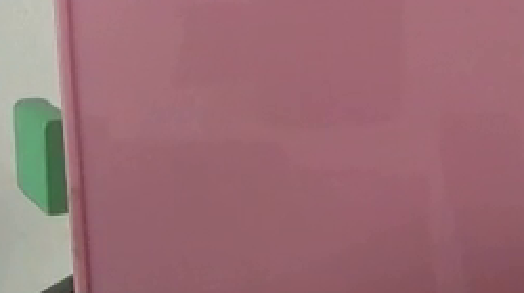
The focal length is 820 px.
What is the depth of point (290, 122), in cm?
10.7
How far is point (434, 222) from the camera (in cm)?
11.2
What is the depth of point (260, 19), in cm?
10.4
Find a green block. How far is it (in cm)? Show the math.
Position in the image: (38, 155)
Opposite edges: (35, 98), (43, 213)
Size in the image = √((43 − 35)² + (213 − 98)²) = 115 px
Real size ≈ 3.5 cm
Distance = focal length × real size / size in the image = 820 × 3.5 / 115 = 25.0 cm
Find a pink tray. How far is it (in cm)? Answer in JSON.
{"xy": [313, 91], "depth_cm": 10.6}
